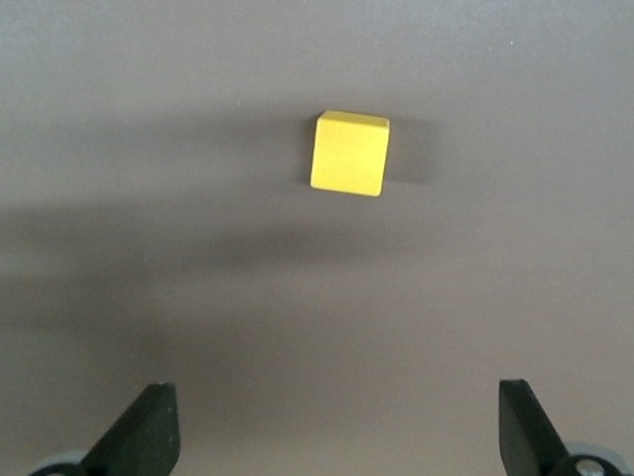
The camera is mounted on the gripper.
[INFO] depth at the block located at column 350, row 140: 14.9 in
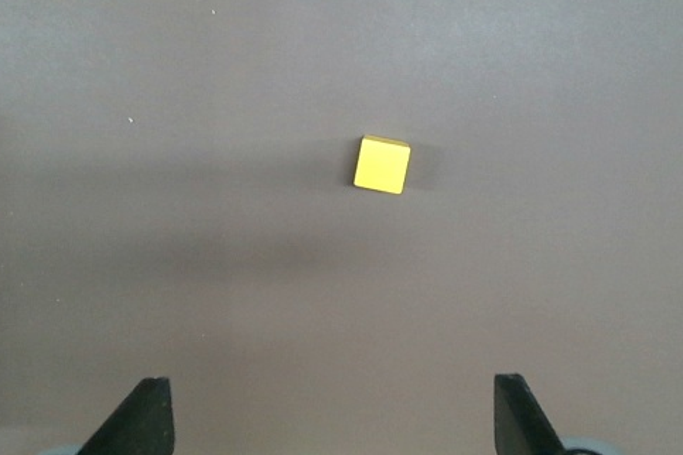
[INFO] depth at the block located at column 383, row 158: 22.2 in
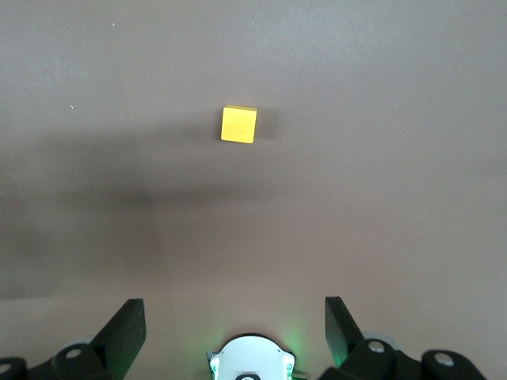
[INFO] depth at the block located at column 238, row 122: 18.5 in
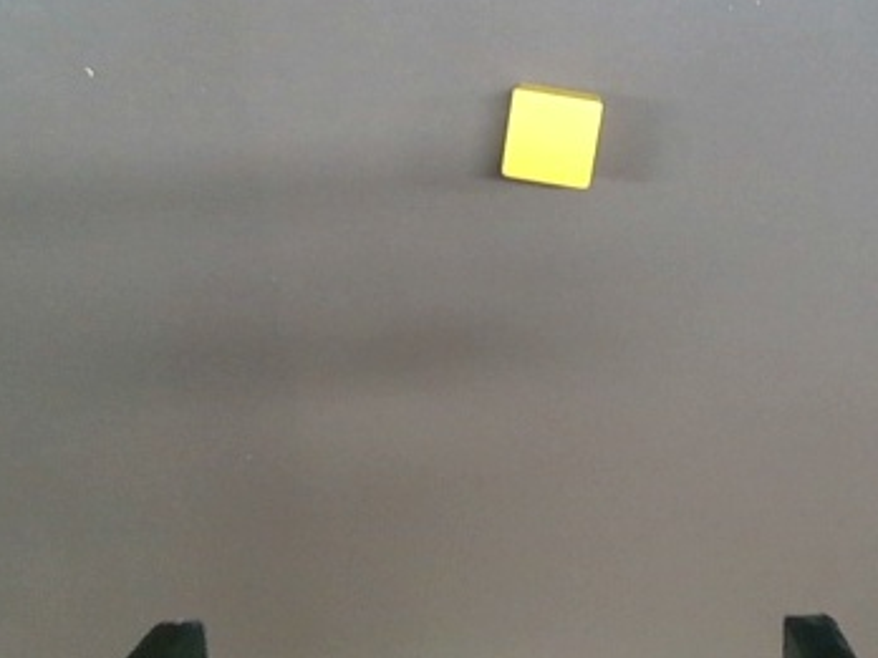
[INFO] depth at the block located at column 551, row 137: 21.6 in
